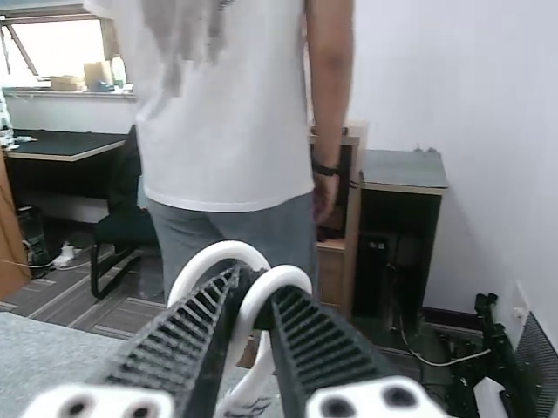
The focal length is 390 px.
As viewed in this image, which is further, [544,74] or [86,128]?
[86,128]

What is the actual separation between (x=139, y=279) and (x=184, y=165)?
1.316m

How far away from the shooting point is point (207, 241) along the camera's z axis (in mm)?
750

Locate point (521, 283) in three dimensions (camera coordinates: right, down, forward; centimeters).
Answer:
(74.4, 23.7, 119.0)

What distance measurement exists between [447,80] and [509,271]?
68.0 centimetres

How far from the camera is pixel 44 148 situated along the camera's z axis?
1799mm

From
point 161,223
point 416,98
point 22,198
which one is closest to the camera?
point 161,223

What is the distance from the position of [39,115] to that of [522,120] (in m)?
2.333

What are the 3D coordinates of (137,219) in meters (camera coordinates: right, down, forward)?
(-0.582, 0.065, 1.680)

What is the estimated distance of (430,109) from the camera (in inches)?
56.96

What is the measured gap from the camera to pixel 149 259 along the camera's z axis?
1963 millimetres

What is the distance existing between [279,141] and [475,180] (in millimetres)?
1025

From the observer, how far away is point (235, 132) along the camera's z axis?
2.042 feet

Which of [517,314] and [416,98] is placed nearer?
[517,314]

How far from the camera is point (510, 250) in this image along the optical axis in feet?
4.239

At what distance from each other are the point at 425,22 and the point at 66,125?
1.880 metres

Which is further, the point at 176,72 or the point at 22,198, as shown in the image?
the point at 22,198

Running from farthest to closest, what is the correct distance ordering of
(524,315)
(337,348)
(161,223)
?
(524,315) > (161,223) > (337,348)

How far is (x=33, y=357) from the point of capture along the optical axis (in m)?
0.578

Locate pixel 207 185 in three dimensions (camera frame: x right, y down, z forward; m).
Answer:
(-0.113, -0.031, 0.663)

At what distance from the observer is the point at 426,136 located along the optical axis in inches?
58.12

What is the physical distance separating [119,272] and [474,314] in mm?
1542

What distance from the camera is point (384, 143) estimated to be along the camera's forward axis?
1552 millimetres
